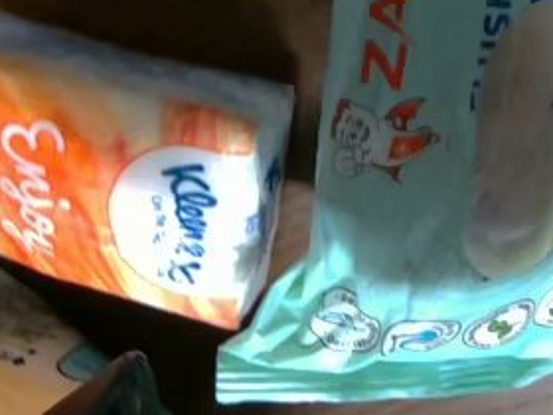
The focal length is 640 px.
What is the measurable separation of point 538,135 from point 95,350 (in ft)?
0.42

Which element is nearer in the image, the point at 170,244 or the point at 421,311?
the point at 421,311

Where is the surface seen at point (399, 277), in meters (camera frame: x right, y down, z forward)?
(0.020, 0.011, 0.101)

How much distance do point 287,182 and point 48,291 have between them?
0.282 ft

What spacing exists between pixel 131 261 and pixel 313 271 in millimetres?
43

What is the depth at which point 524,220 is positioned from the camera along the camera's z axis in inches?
3.73

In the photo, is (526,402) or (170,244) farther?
(526,402)

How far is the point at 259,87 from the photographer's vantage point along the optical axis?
13.5cm

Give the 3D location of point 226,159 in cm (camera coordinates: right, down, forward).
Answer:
(-0.9, -0.9, 11.6)

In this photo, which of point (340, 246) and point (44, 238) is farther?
point (44, 238)

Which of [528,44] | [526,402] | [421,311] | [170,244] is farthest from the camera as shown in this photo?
[526,402]

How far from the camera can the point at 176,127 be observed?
11.8cm

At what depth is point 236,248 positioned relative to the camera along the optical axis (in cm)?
12.6

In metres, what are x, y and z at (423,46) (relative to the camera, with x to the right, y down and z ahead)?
(0.020, -0.022, 0.084)

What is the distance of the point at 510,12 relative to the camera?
8.0 centimetres

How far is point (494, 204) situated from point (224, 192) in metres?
0.05

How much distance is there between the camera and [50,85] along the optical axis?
0.12 metres

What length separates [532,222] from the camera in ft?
0.31

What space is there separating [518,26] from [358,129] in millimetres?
26

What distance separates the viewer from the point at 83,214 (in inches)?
5.12

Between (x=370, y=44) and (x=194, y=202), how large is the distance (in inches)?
1.97

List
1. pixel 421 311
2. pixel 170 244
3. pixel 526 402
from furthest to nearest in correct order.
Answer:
1. pixel 526 402
2. pixel 170 244
3. pixel 421 311

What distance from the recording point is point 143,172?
122 mm
